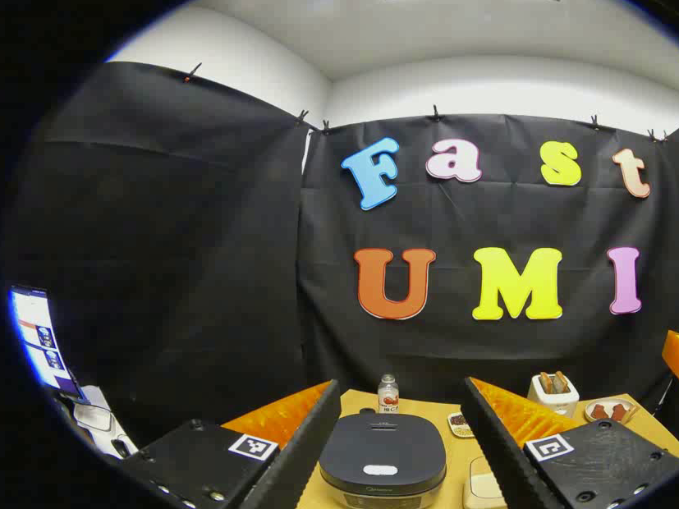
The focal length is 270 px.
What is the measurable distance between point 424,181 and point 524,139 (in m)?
0.499

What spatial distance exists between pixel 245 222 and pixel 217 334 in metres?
0.472

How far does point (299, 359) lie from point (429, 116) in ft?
4.467

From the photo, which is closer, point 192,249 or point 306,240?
point 192,249

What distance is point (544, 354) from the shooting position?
0.626m

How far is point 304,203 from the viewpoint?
45.61 inches

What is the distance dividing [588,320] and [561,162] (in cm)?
72.1

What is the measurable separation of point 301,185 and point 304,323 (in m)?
0.701

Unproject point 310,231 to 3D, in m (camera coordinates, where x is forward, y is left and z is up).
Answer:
(1.119, 0.126, 0.109)

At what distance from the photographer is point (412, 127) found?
1.039m

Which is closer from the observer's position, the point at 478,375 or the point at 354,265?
the point at 478,375

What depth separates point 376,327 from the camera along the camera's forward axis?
93.7 cm

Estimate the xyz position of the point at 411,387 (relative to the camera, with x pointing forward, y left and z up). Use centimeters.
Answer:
(81.7, -23.6, -55.1)

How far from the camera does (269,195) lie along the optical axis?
1.045 metres

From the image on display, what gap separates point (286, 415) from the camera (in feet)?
0.322

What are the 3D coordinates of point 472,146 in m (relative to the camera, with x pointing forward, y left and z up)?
(0.888, -0.508, 0.518)

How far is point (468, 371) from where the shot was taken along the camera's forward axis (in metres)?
0.740

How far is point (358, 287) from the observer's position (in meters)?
1.012

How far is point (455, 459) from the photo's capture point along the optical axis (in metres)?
0.384

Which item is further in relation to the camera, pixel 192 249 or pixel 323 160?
pixel 323 160

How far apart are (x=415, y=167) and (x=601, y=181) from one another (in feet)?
2.612
